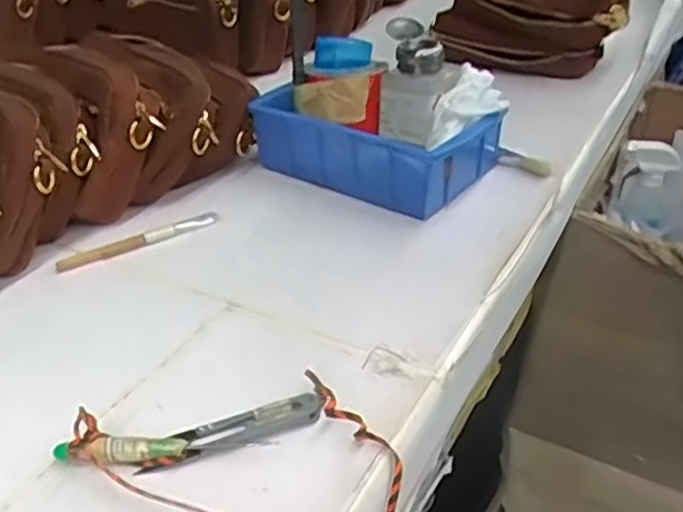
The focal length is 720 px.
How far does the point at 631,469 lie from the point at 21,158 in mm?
707

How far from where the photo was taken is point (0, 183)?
0.499 metres

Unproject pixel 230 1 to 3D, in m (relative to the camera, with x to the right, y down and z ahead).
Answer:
(-0.127, -0.292, 0.831)

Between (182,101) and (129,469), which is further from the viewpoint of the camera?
(182,101)

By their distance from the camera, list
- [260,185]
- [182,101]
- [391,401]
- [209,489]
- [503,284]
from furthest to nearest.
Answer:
[260,185] > [182,101] > [503,284] > [391,401] > [209,489]

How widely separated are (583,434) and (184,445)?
58.4 centimetres

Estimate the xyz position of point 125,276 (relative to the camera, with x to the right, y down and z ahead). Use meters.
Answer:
(-0.161, 0.015, 0.538)

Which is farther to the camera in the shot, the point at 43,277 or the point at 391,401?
the point at 43,277

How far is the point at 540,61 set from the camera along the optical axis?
0.904m

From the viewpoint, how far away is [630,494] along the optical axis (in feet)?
2.726

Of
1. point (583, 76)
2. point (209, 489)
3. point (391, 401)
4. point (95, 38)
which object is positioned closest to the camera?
point (209, 489)

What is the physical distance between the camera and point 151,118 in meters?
0.581

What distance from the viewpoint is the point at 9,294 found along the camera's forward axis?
0.541 m

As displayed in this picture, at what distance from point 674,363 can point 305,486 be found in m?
0.509

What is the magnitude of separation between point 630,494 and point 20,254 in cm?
69.8

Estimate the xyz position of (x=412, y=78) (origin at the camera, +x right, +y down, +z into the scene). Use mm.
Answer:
(62, -157, 638)

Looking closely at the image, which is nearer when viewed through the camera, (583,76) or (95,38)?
(95,38)

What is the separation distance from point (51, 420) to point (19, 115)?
0.223 m

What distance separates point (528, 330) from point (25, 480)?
1.838 feet

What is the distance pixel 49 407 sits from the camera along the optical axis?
438 millimetres

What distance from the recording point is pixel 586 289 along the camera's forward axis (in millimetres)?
734

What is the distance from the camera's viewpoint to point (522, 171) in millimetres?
638

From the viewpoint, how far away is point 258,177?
67.2 centimetres
